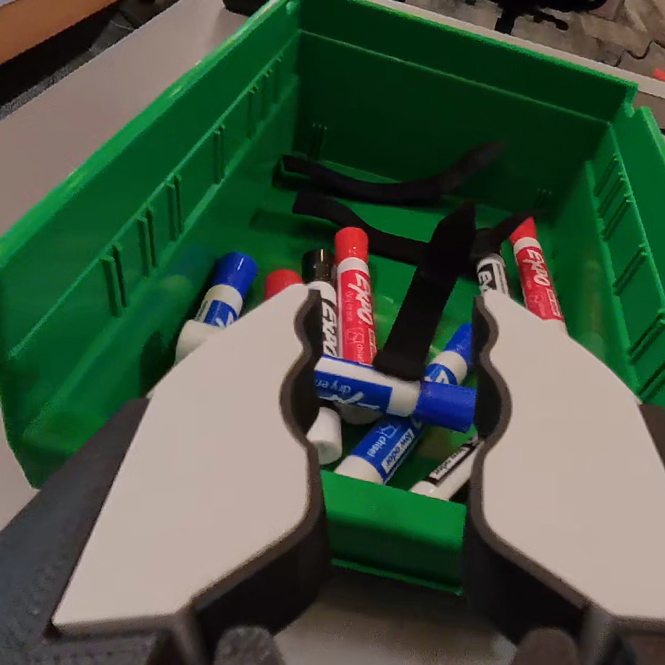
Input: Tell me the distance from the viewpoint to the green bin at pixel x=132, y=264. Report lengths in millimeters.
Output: Approximately 212 mm
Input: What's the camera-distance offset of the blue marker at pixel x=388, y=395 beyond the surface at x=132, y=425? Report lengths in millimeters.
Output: Approximately 131 mm
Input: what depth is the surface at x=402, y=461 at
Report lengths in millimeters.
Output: Approximately 228 mm
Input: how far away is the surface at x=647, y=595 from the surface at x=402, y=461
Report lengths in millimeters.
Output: Approximately 169 mm
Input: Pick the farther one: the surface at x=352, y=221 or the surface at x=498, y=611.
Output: The surface at x=352, y=221
